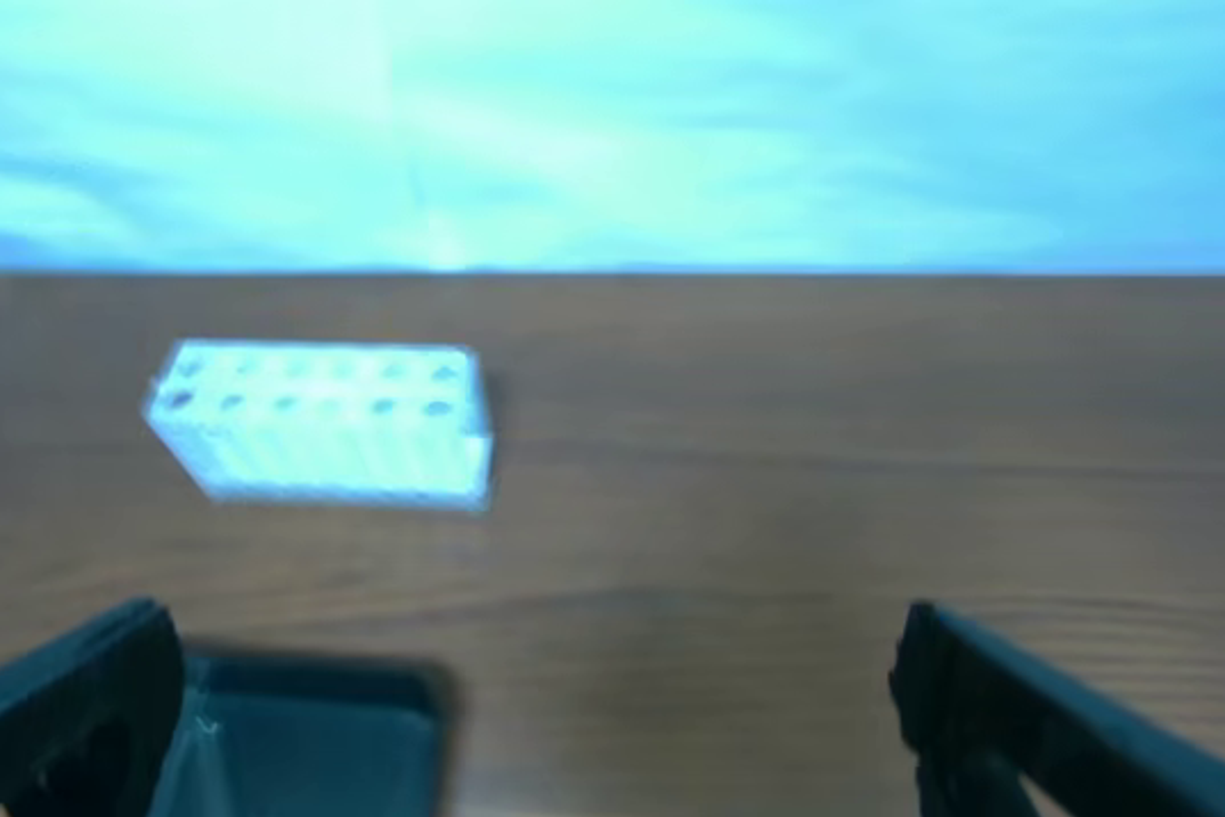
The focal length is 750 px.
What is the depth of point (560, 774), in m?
0.372
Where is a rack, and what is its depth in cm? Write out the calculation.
Pixel: (331, 423)
Edges: (146, 416), (491, 429)
Span in pixels = √((491 − 146)² + (429 − 416)²) = 345 px
Actual span ≈ 19.4 cm
Depth = focal length × actual span / span in pixels = 750 × 19.4 / 345 = 42.2 cm
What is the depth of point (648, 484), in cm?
46.9
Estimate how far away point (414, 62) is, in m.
0.454
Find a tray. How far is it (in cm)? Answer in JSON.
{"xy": [302, 731], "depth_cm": 38.9}
